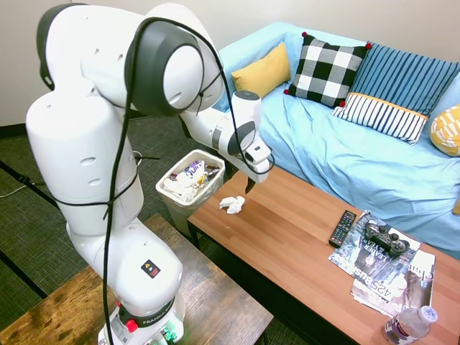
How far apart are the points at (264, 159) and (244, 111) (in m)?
0.176
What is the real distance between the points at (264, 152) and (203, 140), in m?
0.186
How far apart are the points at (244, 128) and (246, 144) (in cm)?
4.7
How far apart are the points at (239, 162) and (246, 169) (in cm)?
3.0
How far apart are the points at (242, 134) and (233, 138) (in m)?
0.024
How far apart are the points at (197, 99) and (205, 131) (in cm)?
22.1
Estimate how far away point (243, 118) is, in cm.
71.1
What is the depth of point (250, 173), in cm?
86.6
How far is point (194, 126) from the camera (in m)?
0.725
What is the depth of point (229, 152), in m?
0.712
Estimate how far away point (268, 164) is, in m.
0.836
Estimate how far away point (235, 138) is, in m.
0.690
